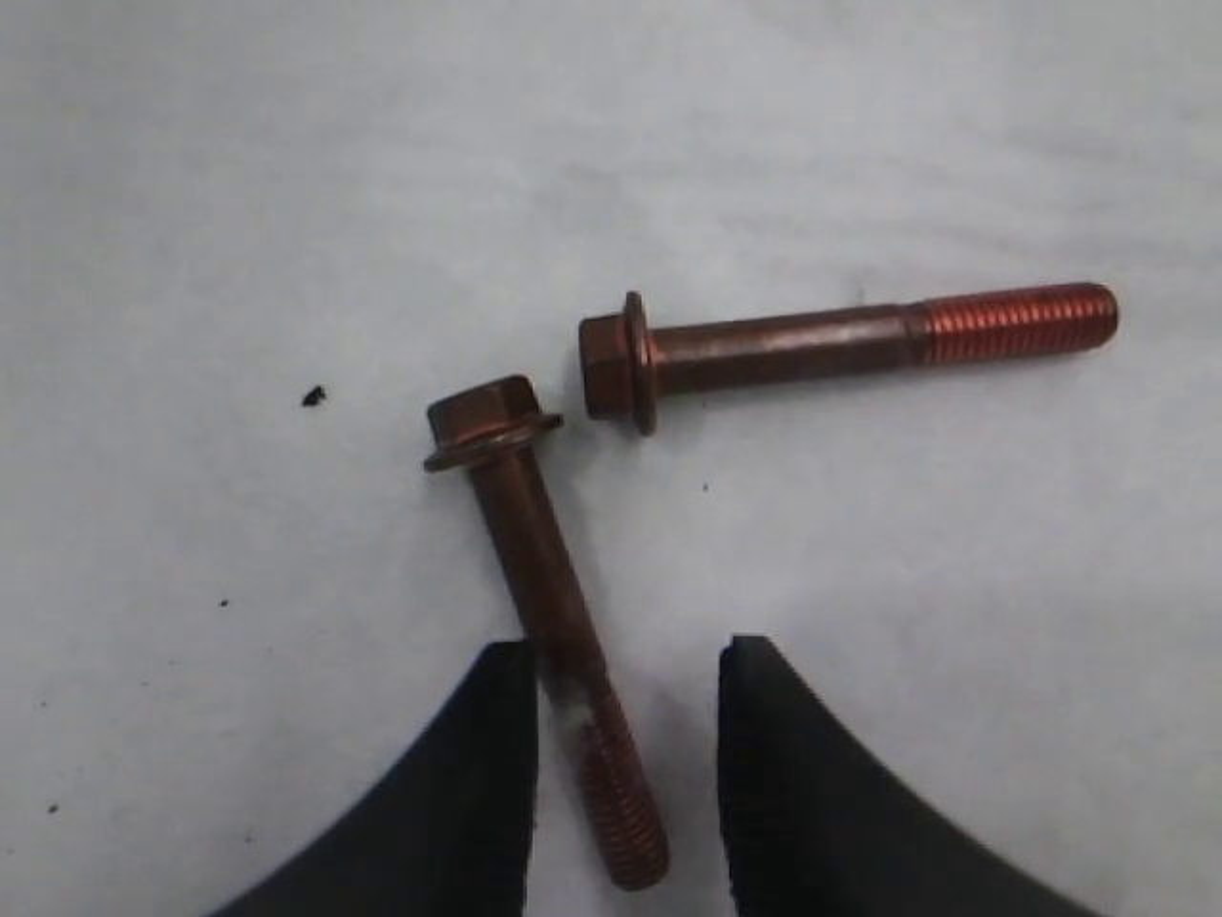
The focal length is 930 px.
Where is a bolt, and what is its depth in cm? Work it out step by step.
Location: (485, 428)
Endpoints: (479, 386), (586, 812)
Size in the image = sqrt((586 - 479)^2 + (812 - 386)^2) = 439 px
Actual size: about 6.6 cm
Depth = focal length * actual size / size in the image = 930 * 6.6 / 439 = 14.0 cm
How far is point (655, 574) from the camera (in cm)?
14.5
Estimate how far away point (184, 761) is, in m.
0.149
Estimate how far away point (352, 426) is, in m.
0.148
